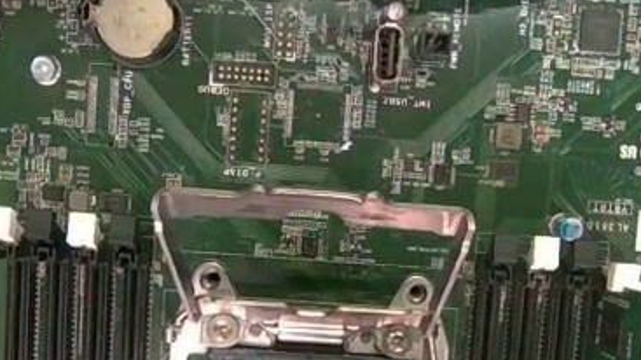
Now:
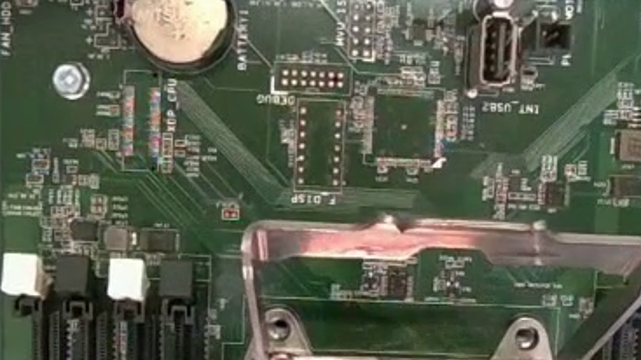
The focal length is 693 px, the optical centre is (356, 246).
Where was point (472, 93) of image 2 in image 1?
[375, 89]
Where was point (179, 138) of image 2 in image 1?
[132, 120]
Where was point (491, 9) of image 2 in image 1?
[385, 20]
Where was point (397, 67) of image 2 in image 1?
[313, 66]
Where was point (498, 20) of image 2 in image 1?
[390, 29]
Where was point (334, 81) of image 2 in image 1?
[261, 76]
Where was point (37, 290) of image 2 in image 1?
[11, 237]
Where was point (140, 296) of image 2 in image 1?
[93, 244]
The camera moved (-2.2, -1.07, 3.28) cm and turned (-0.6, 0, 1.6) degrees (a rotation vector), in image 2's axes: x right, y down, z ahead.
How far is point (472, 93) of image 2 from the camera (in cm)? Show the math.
Match in image 1: (375, 89)
Lens distortion: small
Corrected for the turn = (375, 89) rotated by (0.6, 0, -1.6) degrees = (371, 81)
Parallax in x = 371 − 472 = -101 px
Pixels from centre = 371 − 356 = 15 px
Depth = (focal length × move right − pixels from centre × move ahead) ÷ parallax = (693 × (-2.2) − 15 × 3.28) ÷ (-101) = (-1524.6 − 49.2) ÷ (-101) = -1573.8 ÷ (-101) = 15.6 cm
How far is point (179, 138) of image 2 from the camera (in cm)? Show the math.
Match in image 1: (132, 120)
Lens distortion: small
Corrected for the turn = (132, 120) rotated by (0.6, 0, -1.6) degrees = (128, 119)
Parallax in x = 128 − 179 = -51 px
Pixels from centre = 128 − 356 = -228 px
Depth = (focal length × move right − pixels from centre × move ahead) ÷ parallax = (693 × (-2.2) − (-228) × 3.28) ÷ (-51) = (-1524.6 − (-747.84)) ÷ (-51) = -776.76 ÷ (-51) = 15.2 cm
